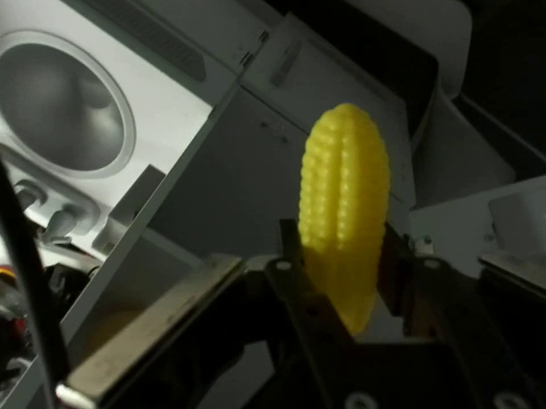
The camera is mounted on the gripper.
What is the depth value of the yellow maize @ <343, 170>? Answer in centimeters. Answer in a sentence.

The camera is separated from the yellow maize @ <343, 170> by 13.5 centimeters.

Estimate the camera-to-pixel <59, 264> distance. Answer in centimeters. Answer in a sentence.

In this image, the depth of pixel <59, 264> is roughly 92.5 centimeters.

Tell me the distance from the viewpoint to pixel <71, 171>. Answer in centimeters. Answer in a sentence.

Pixel <71, 171> has a depth from the camera of 46.4 centimeters.

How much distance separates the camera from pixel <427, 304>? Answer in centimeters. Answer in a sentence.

The depth of pixel <427, 304> is 10.1 centimeters.

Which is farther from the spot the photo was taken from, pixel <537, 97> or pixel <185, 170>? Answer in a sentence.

Of pixel <537, 97> and pixel <185, 170>, the one with the larger depth is pixel <537, 97>.

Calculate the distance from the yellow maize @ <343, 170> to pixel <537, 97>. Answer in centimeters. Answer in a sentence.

distance from the yellow maize @ <343, 170> to pixel <537, 97> is roughly 95.3 centimeters

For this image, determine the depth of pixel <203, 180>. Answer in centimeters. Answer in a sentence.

Measured from the camera, pixel <203, 180> is 32.6 centimeters away.

